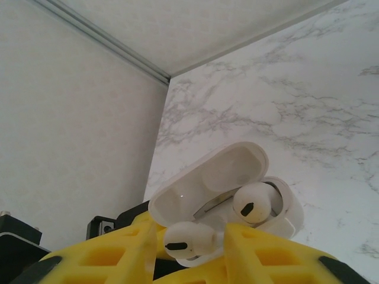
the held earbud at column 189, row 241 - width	1.5 centimeters
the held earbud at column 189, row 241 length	2.2 centimeters
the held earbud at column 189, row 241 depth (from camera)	9.4 centimeters
